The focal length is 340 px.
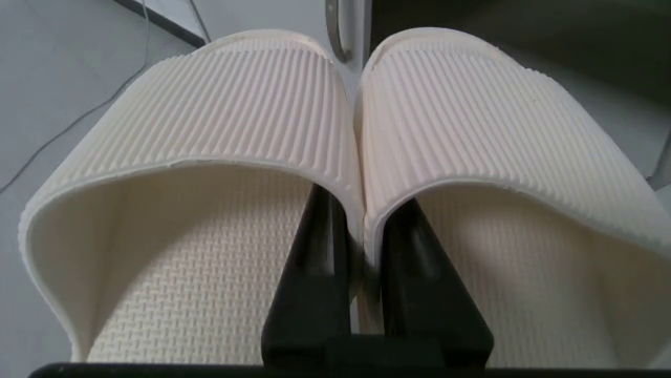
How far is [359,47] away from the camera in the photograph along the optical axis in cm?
32.9

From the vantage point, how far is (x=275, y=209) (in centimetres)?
13.6

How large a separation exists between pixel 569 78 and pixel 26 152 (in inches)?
63.00

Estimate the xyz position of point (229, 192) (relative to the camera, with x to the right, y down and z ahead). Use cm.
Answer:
(-4.2, 0.2, 13.8)

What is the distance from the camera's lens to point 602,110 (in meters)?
0.385

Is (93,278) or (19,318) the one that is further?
(19,318)

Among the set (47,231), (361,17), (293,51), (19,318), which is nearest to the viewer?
(47,231)

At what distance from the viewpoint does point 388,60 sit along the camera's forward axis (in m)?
0.152

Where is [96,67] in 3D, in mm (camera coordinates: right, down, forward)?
(-937, -469, 1354)

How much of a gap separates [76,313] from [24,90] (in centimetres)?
171.3

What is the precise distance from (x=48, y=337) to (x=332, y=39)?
1162 mm

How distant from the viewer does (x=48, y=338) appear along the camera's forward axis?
0.956 m

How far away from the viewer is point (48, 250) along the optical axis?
106 millimetres

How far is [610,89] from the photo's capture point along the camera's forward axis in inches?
15.41

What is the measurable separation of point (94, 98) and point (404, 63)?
4.938ft

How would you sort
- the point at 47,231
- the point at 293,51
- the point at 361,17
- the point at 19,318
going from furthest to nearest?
1. the point at 19,318
2. the point at 361,17
3. the point at 293,51
4. the point at 47,231

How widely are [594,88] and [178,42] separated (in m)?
1.407

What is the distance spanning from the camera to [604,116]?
382 millimetres

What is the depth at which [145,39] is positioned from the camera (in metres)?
1.388

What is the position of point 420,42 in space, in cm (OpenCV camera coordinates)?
(4.1, -6.8, 16.1)

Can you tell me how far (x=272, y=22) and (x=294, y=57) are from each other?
10.64 inches

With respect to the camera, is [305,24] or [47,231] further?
[305,24]
